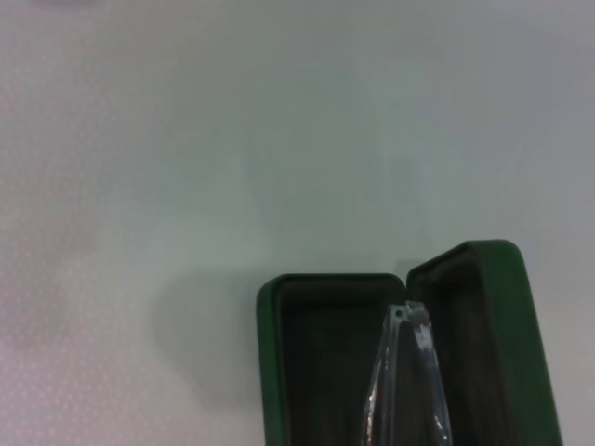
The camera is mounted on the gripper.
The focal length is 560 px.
How far back from the lens is the case @ <269, 372>? I need it in millimetres.
=> 211
I'm checking: the spot at <75, 199> further than 110 mm from the camera? Yes or no?
=> yes
how far apart the spot at <548, 104> and the spot at <350, 19>
I need it in millimetres.
=> 145
